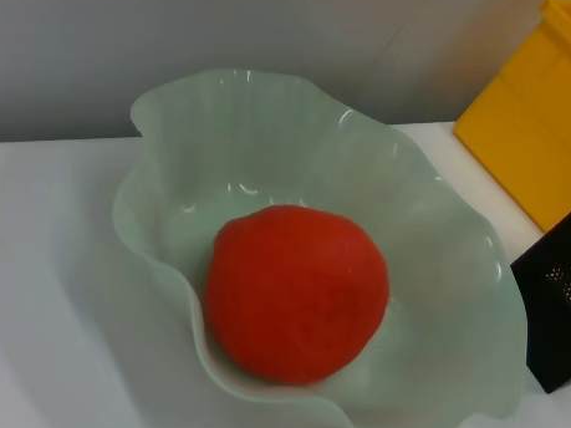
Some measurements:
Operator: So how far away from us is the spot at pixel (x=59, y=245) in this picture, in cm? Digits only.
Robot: 33.6
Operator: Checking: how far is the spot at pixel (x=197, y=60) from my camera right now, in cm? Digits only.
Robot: 43.3
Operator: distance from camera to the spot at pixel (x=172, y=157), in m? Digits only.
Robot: 0.358
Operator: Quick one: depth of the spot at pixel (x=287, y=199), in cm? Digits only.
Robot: 43.0
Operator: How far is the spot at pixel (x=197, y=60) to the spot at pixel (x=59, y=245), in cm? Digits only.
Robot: 15.0
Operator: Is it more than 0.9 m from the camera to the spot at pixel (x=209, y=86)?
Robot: no
